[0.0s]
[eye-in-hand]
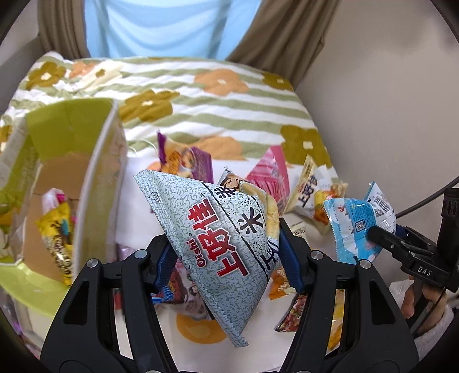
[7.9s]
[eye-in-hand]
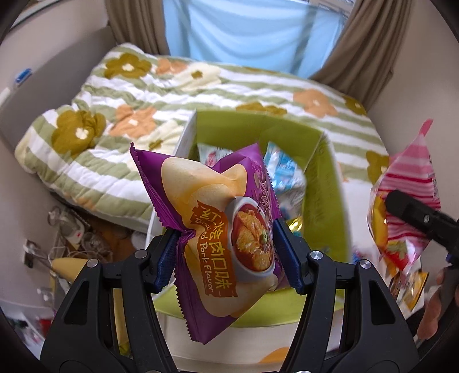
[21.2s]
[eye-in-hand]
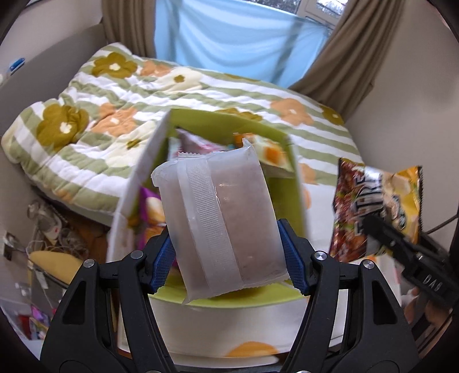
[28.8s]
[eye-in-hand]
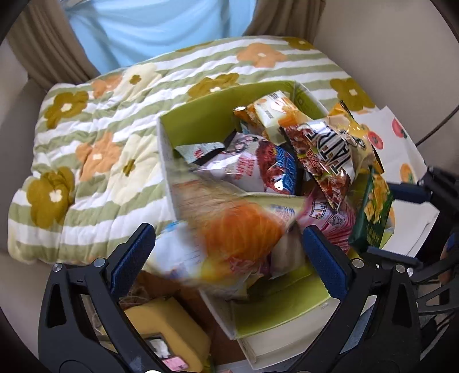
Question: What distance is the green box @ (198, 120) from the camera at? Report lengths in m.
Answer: 0.275m.

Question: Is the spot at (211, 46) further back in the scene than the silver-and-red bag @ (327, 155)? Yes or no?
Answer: Yes.

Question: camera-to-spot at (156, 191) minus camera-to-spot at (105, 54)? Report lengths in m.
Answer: -0.337m.

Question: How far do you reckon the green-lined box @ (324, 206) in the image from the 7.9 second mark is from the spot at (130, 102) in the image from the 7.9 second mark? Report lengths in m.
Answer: 0.897m.

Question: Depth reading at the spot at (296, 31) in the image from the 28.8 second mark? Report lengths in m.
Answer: 1.007m.

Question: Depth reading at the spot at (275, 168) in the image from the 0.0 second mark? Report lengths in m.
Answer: 0.273m.

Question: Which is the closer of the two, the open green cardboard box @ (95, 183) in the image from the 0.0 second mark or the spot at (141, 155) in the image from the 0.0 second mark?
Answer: The open green cardboard box @ (95, 183) in the image from the 0.0 second mark.

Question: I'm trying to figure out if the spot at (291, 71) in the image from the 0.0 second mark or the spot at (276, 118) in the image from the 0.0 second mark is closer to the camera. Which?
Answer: The spot at (276, 118) in the image from the 0.0 second mark.

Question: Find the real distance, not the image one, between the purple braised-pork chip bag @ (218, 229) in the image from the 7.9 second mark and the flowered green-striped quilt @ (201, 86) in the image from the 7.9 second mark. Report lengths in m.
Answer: 0.946m.

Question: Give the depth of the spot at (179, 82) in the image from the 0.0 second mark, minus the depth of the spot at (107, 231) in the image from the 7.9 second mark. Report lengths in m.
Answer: -0.153m.

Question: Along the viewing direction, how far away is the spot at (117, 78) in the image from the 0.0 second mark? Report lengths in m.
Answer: 0.709m.

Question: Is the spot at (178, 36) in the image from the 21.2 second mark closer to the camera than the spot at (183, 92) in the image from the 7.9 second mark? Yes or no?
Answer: No.

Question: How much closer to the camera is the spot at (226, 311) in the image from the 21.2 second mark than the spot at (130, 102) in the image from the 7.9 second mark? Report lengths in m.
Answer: 0.482m.

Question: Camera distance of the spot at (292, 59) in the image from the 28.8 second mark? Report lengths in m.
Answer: 0.824m.

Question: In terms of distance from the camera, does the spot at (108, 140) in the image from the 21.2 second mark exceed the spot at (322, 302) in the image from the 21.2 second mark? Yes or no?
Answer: Yes.

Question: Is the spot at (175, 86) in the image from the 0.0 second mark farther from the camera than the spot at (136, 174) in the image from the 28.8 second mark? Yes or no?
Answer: Yes.

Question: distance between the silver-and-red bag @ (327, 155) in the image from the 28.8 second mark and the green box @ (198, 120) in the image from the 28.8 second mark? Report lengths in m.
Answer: 0.200m.

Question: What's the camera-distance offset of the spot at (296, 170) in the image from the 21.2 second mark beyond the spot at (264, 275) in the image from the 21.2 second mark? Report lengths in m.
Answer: 0.195m.

